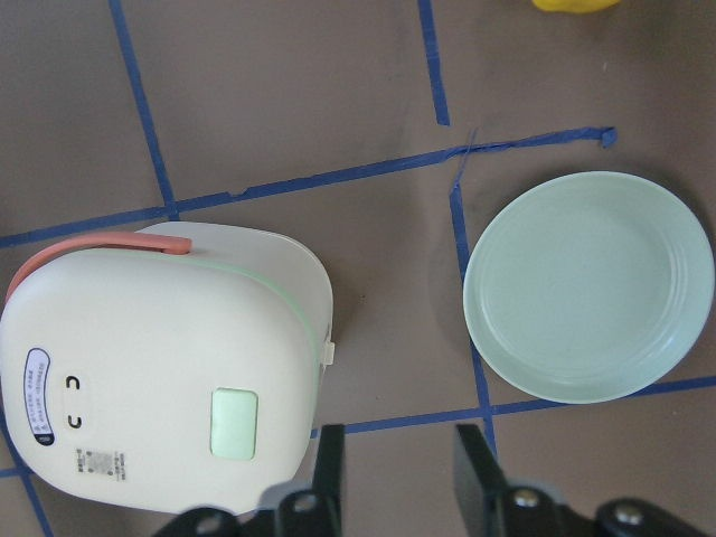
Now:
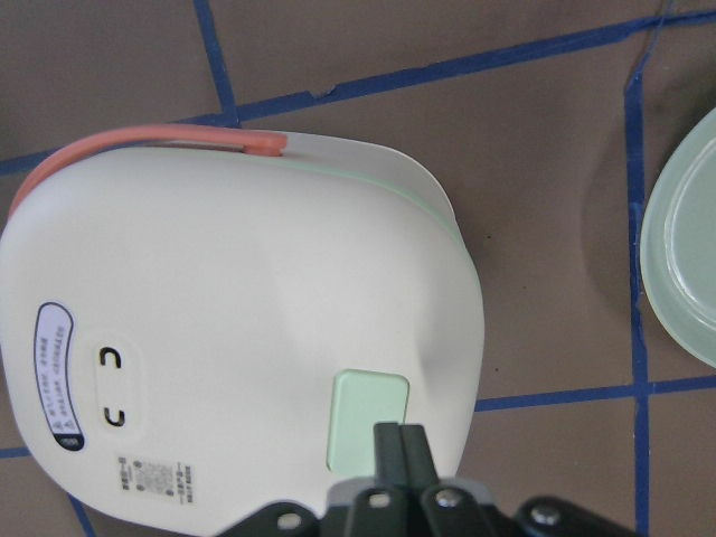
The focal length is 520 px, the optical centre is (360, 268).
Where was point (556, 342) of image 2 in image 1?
[419, 375]
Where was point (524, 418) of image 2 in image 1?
[400, 436]
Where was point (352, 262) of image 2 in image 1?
[220, 322]
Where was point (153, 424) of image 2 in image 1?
[99, 426]
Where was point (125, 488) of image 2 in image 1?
[80, 471]
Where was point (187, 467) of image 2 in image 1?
[121, 454]
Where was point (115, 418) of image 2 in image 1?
[75, 423]
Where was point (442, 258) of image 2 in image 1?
[277, 319]
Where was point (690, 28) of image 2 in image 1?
[488, 154]
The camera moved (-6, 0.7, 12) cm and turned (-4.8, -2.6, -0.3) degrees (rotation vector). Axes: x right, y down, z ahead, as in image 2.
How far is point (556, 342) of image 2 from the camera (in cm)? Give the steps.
In image 1: (419, 375)
Lens distortion: small
With the camera's turn undone = (419, 375) rotated by (4.8, 2.6, 0.3) degrees = (442, 331)
Shift in x = 442 - 556 = -114 px
Pixels from centre = 442 - 360 = 82 px
Depth = (focal length * move right - pixels from centre * move ahead) / shift = (520 * (-6) - 82 * 12) / (-114) = (-3120 - 984) / (-114) = -4104 / (-114) = 36.0 cm
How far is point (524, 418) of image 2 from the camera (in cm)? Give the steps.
In image 1: (400, 436)
Lens distortion: small
With the camera's turn undone = (400, 436) rotated by (4.8, 2.6, 0.3) degrees = (422, 390)
Shift in x = 422 - 524 = -102 px
Pixels from centre = 422 - 360 = 62 px
Depth = (focal length * move right - pixels from centre * move ahead) / shift = (520 * (-6) - 62 * 12) / (-102) = (-3120 - 744) / (-102) = -3864 / (-102) = 37.9 cm
